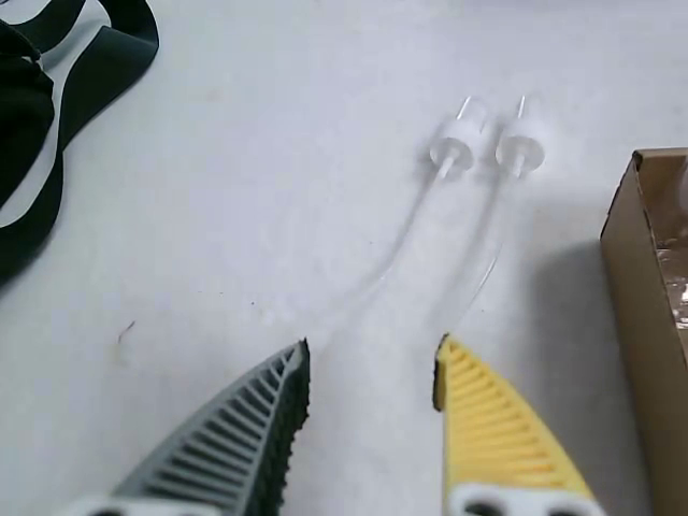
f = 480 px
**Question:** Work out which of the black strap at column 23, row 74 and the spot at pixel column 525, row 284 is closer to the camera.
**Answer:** The spot at pixel column 525, row 284 sits closer.

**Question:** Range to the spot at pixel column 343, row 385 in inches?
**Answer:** 8.2 inches or so.

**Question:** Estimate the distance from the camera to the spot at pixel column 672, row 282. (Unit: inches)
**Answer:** Estimated at 8.1 inches.

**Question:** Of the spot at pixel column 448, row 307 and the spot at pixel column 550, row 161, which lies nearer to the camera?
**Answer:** Should be the spot at pixel column 448, row 307.

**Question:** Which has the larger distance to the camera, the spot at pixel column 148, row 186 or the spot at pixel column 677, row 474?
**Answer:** The spot at pixel column 148, row 186, I'd say.

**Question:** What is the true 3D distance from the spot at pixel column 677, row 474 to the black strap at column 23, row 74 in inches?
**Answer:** Straight line: 16.2 inches.

